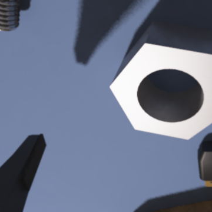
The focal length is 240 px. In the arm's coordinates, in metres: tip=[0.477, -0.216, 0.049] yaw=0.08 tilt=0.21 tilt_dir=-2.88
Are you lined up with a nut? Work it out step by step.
Nut: at (169, 106)
Going straight down, the gripper lands at: (161, 104)
Error right in the image ≈ 0.004 m
Error up in the image ≈ 0.008 m
Image right, in the arm's axes = (cos(yaw), sin(yaw)) = (cos(0.08), sin(0.08)) = (0.997, 0.080)
Image up, in the arm's axes = (-sin(yaw), cos(yaw)) = (-0.080, 0.997)
Move = error right · image right + error up · image up = 0.004 · (0.997, 0.080) + 0.008 · (-0.080, 0.997) = (0.003, 0.008) m
Target = tip + move = (0.477, -0.216) + (0.003, 0.008) = (0.480, -0.208) m
Distance to move = √(0.003² + 0.008²) = 0.009 m
Lined up (within 0.02 m)? 0.009 < 0.02, so yes
